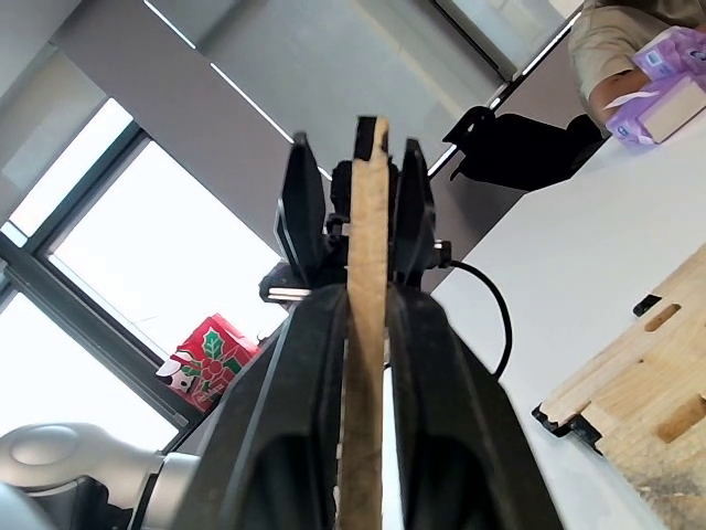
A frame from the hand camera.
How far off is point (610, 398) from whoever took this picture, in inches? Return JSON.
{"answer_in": 9.7}
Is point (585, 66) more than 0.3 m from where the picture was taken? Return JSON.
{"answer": true}
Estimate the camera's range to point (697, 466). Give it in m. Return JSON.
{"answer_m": 0.176}
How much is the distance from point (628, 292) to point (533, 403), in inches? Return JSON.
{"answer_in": 6.1}
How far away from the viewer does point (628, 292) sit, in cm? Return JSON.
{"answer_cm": 35.2}
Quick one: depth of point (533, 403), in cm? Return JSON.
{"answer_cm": 34.2}
